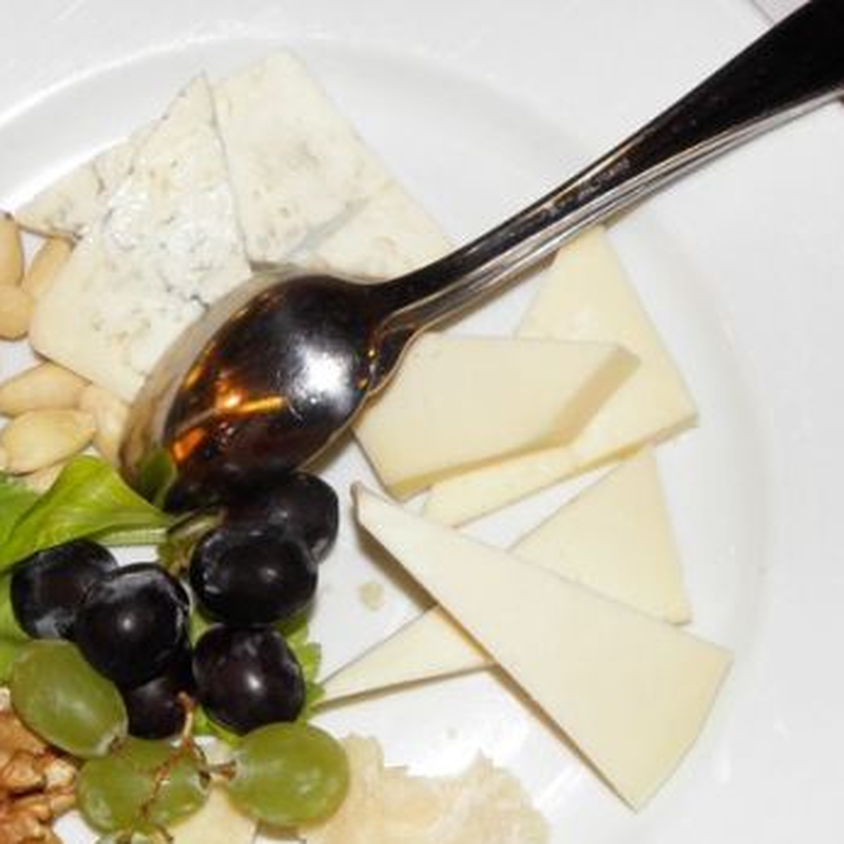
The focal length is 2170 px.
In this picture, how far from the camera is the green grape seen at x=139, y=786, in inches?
16.7 in
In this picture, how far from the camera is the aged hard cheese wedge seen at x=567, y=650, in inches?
17.1 in
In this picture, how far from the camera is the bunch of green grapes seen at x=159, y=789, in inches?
16.7 in
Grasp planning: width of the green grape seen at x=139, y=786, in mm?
18 mm
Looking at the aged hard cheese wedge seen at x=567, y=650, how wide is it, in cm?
2.5 cm
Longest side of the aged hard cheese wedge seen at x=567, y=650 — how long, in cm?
8.3 cm
